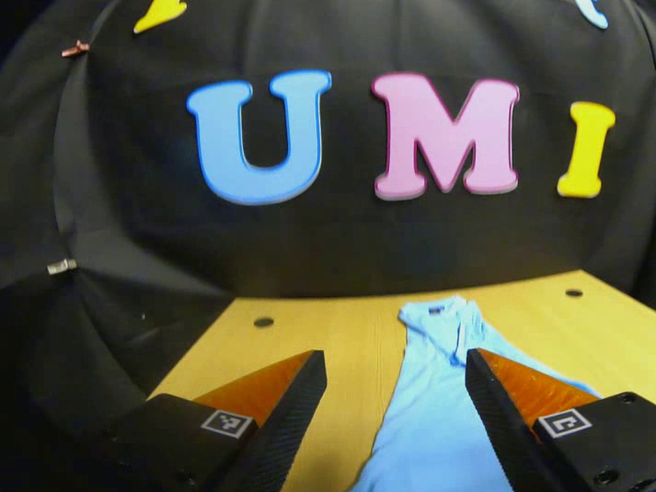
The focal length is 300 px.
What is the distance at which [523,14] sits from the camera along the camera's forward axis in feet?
1.263

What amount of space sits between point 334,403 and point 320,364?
332 mm

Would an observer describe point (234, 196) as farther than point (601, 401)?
Yes

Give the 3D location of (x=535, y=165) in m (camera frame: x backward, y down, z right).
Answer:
(-0.549, -0.218, 0.489)

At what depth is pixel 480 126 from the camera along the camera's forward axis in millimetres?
529

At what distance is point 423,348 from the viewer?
0.495 m

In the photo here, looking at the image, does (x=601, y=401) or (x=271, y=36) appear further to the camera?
(x=271, y=36)

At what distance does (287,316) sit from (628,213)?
107.5cm

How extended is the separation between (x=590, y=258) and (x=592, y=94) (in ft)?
1.862

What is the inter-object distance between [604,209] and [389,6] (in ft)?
2.844

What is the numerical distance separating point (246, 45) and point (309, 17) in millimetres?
159

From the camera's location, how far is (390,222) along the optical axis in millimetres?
648

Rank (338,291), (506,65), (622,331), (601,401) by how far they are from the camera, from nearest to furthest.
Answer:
(601,401) < (622,331) < (506,65) < (338,291)

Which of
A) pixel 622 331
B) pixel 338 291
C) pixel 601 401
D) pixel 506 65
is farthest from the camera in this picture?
pixel 338 291

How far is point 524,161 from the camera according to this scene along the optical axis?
54.9 cm

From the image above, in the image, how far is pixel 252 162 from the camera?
597 millimetres

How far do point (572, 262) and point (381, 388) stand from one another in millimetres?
698

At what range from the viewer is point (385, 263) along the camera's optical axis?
2.310 ft

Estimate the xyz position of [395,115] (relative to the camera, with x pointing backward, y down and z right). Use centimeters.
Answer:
(-53.9, -30.5, 12.8)

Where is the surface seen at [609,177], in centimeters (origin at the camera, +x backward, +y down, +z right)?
(-52.4, -20.7, 78.1)

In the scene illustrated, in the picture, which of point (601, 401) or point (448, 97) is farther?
point (448, 97)

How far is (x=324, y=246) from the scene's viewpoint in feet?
2.276

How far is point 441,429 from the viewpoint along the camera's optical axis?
0.305 meters
